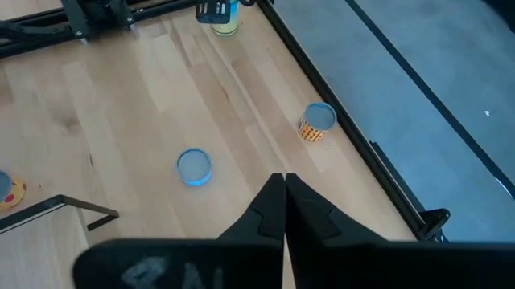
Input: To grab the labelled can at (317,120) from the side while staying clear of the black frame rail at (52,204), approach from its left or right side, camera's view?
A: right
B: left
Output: A
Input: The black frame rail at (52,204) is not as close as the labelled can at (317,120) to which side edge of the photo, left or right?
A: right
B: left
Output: A
